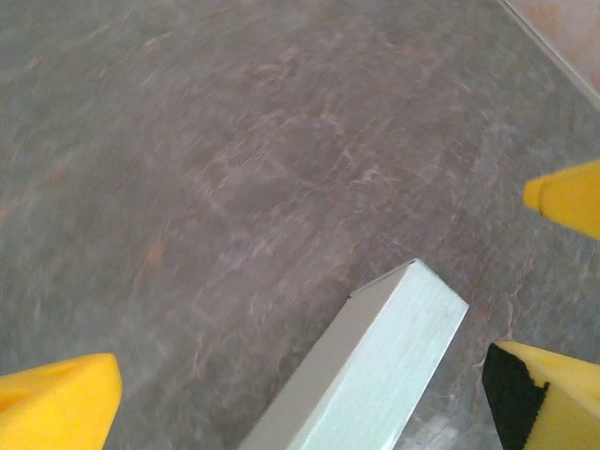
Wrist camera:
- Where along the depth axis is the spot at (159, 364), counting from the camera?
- 25.3 cm, roughly.
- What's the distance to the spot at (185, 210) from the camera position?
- 29.8 cm.
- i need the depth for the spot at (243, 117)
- 34.4 cm, roughly.
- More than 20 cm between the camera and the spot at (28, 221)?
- Yep
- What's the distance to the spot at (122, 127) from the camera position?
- The camera is 31.2 cm from the spot at (122, 127).
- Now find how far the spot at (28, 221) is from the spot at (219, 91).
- Estimated: 19.3 cm.
